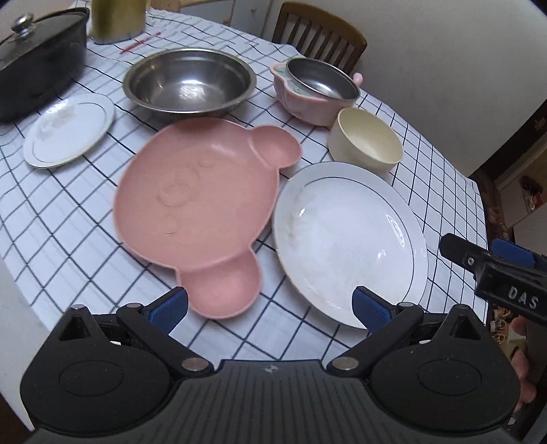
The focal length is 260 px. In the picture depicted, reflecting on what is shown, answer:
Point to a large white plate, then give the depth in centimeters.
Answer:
[349,239], 30.1 centimeters

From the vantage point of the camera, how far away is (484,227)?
42.1cm

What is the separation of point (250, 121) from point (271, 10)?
105.0 centimetres

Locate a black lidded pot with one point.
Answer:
(38,58)

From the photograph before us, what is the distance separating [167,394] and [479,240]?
0.566 metres

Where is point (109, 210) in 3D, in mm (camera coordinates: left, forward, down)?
(174, 240, -21)

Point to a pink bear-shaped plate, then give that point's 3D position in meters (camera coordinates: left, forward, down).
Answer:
[198, 202], at (0.077, 0.271, -0.030)

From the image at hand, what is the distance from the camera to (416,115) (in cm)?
98.1

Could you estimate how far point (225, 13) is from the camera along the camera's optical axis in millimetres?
705

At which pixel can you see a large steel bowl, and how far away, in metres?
(190, 84), 0.359 metres

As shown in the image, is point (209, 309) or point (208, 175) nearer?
point (209, 309)

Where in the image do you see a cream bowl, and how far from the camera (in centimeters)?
(368, 140), 37.2 centimeters

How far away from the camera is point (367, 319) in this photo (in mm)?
119

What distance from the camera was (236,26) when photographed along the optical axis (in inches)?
32.43

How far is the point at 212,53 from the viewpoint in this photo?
34.1 cm

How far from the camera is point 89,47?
37.1 cm

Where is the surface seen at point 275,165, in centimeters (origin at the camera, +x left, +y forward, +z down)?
(-0.6, 29.4, -7.5)

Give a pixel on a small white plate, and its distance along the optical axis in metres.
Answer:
(70, 128), 0.268 metres

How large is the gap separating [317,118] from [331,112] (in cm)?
2.4

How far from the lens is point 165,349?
0.065 m

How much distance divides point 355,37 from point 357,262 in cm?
96.7

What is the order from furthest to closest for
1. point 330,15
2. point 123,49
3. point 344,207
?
point 330,15, point 123,49, point 344,207

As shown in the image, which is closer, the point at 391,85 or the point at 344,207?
the point at 344,207
